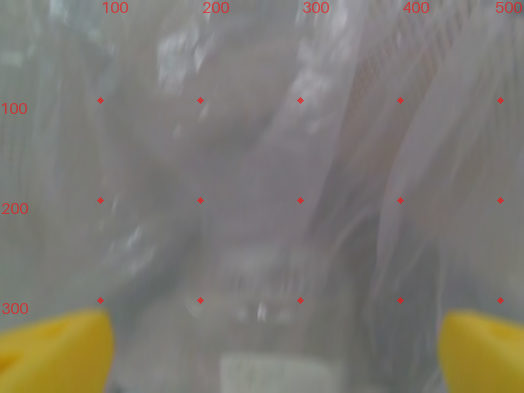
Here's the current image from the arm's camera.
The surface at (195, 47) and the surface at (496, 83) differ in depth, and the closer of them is the surface at (496, 83).
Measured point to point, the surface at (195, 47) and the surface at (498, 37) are 0.099 m apart.
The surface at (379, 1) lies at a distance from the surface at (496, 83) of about 0.044 m.
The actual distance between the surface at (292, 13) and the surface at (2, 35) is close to 0.088 m.
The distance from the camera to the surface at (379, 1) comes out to 0.119 m.
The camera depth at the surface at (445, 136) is 0.138 m.
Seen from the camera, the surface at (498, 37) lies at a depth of 0.108 m.
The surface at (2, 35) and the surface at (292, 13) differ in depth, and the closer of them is the surface at (2, 35).
